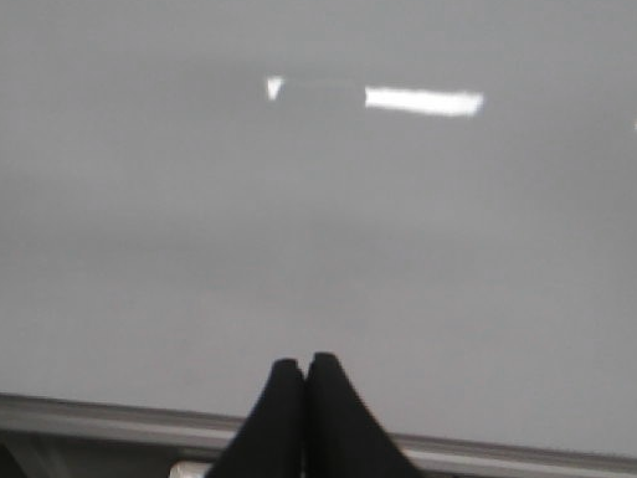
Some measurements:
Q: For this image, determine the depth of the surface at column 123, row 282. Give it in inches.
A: About 11.6in from the camera.
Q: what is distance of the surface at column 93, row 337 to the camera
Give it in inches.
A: Somewhere near 11.9in.
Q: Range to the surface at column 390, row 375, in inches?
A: Around 12.0in.
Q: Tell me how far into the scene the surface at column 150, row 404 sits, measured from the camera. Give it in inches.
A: Depth: 12.3in.
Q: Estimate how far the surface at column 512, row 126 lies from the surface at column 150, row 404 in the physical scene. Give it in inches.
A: approx 8.8in
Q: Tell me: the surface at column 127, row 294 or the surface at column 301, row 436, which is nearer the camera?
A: The nearer one is the surface at column 301, row 436.
